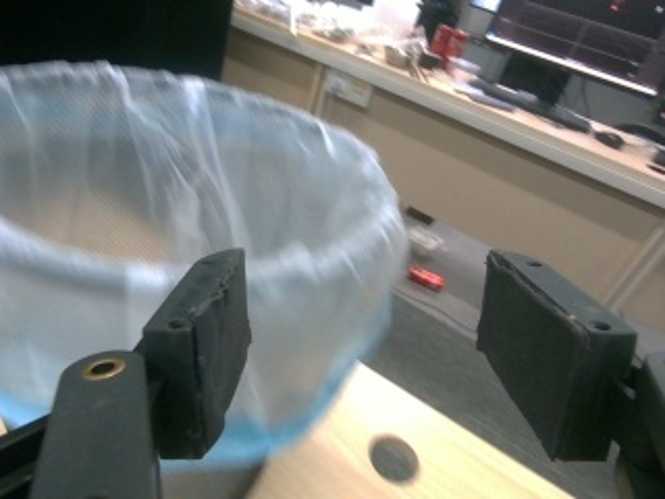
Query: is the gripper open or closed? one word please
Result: open
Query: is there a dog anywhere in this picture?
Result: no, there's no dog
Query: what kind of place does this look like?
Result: it looks like an office or lab with cluttered desks and a computer screen.
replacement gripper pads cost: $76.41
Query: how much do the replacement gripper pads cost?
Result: the replacement gripper pads cost $76.41.
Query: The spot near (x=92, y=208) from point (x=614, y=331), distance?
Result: approximately 0.3 m
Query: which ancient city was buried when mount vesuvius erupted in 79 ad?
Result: pompeii
